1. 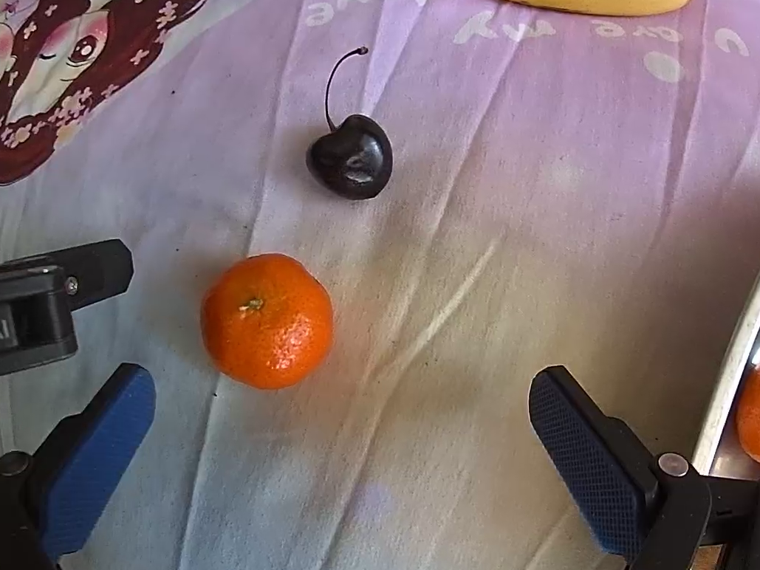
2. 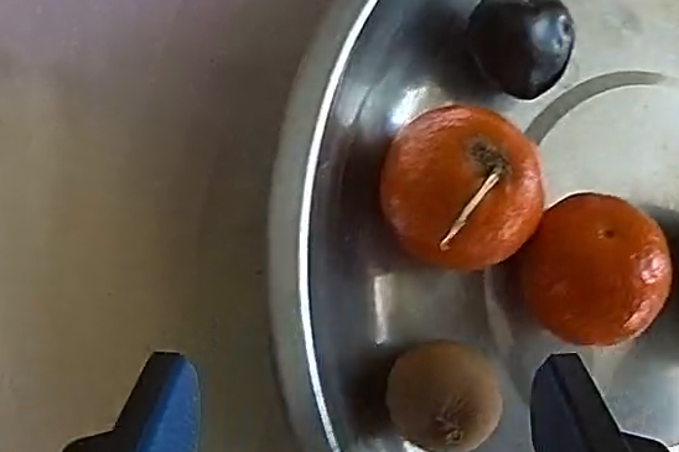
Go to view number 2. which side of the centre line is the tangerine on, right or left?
right
